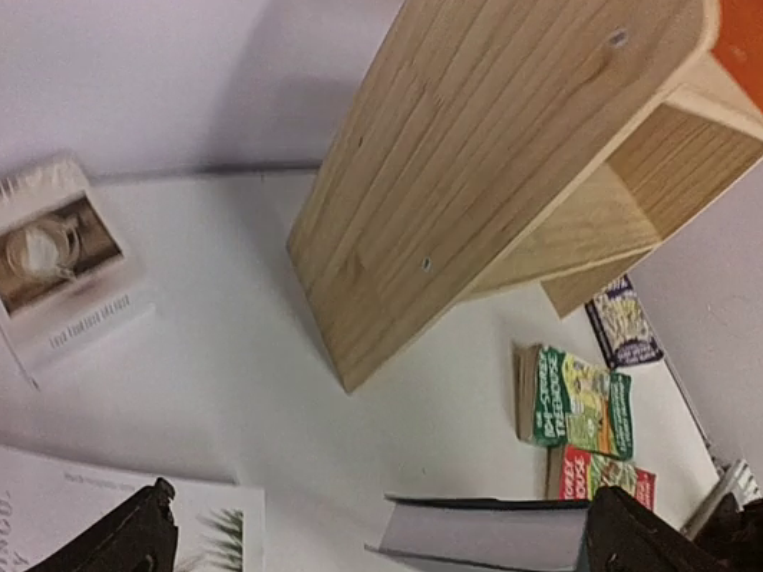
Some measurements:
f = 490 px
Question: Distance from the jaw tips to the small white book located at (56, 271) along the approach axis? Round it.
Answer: I'd say 30 centimetres.

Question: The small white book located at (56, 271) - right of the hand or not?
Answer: No

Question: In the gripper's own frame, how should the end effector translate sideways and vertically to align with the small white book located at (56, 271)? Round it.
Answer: Go 32 centimetres left and 8 centimetres down.

